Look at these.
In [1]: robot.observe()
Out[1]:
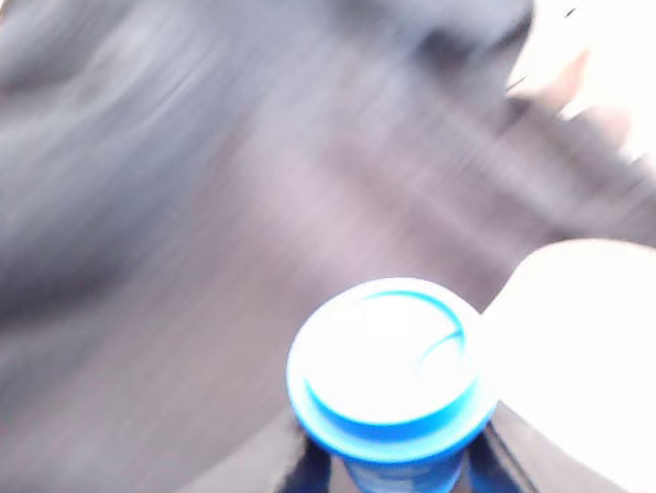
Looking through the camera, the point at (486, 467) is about 10.7cm away.
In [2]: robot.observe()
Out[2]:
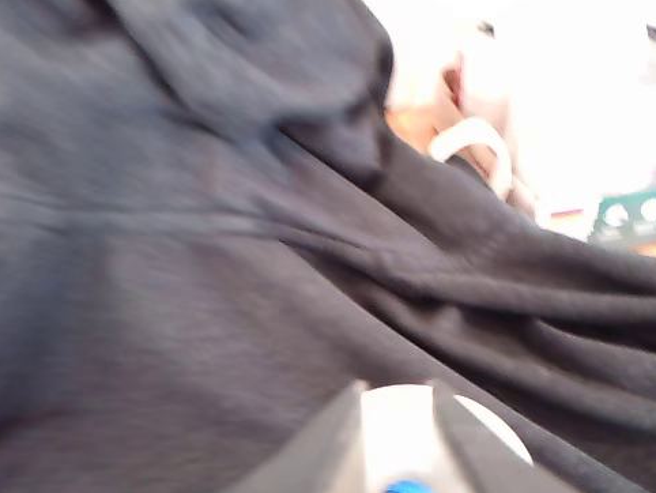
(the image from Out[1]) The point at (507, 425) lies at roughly 10.4cm from the camera.
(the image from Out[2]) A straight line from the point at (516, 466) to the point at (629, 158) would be 38.1cm long.
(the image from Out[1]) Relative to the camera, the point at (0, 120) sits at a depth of 30.1cm.
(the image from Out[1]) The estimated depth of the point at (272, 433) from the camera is 10.6cm.
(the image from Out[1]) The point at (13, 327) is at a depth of 26.6cm.
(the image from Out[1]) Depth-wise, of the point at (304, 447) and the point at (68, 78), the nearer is the point at (304, 447).
